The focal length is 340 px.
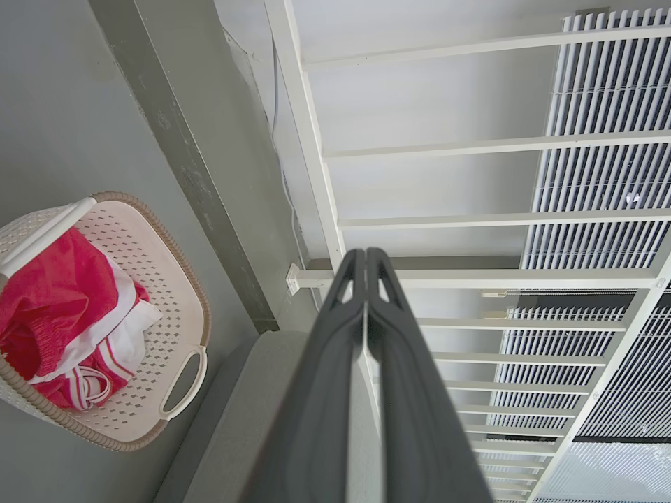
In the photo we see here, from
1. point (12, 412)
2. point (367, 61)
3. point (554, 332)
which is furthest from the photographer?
point (554, 332)

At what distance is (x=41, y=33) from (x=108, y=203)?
267 millimetres

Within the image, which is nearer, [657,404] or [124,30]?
[124,30]

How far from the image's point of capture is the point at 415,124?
89.9 centimetres

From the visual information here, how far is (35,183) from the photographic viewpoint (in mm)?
439

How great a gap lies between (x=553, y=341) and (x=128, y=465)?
1.16m

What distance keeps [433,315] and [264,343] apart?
27.45 inches

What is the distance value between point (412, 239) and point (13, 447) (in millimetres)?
1017

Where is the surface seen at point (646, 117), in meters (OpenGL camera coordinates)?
(0.642, 0.277, -0.640)

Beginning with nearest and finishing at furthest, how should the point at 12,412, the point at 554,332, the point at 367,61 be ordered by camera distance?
the point at 12,412 < the point at 367,61 < the point at 554,332

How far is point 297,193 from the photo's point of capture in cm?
109.1

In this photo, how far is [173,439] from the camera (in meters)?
0.65

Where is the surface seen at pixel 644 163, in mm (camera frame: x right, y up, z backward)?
(668, 190, -679)

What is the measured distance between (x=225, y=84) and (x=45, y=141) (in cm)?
38.7

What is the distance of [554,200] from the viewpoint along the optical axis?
77.3 centimetres

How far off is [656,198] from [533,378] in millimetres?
729

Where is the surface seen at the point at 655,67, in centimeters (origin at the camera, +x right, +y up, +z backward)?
(61.2, 35.3, -58.4)

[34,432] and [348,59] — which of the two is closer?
[34,432]

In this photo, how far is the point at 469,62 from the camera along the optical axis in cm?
77.4

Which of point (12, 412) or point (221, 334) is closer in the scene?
point (12, 412)

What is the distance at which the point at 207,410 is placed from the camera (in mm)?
681

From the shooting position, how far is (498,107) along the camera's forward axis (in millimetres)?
828

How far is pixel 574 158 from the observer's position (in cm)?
70.4
